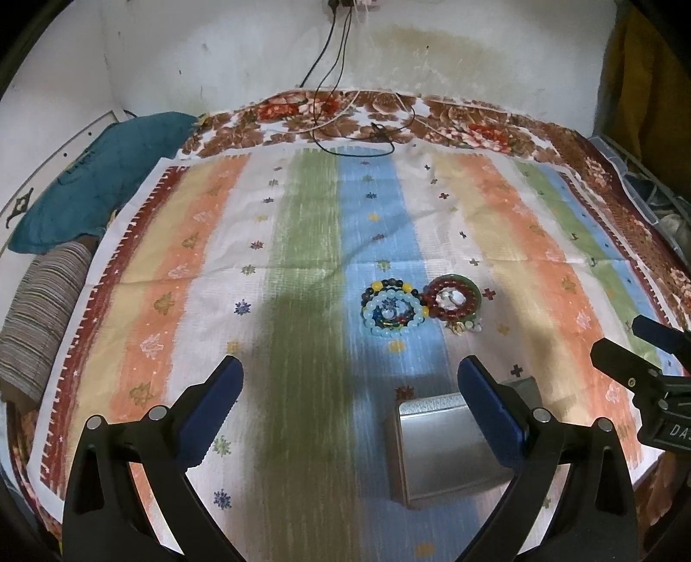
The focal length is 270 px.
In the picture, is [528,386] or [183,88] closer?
[528,386]

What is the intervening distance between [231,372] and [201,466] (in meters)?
0.201

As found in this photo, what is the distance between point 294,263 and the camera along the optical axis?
369mm

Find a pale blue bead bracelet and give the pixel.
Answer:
(392, 308)

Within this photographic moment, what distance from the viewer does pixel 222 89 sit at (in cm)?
67.7

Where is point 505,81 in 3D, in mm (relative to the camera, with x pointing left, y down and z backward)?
(-591, -776, -653)

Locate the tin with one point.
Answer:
(436,445)

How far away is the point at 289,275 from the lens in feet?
1.164

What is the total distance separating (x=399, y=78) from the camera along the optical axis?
0.701m

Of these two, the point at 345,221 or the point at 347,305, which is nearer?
the point at 347,305

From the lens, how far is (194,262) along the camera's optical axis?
14.51 inches

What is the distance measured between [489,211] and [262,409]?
502 millimetres

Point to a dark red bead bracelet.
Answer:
[454,296]

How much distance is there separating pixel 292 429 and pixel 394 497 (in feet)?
0.397

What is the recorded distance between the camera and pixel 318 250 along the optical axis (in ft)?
1.266

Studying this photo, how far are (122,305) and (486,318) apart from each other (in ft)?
1.797

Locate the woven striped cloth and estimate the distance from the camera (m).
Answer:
(302, 260), 0.373 m

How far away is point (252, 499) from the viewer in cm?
17.8

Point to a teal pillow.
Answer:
(99, 173)

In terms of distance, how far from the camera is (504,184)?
0.531m

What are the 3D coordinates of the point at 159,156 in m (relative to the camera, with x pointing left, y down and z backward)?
(0.556, -0.375, -0.559)

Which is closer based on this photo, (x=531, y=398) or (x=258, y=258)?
(x=531, y=398)
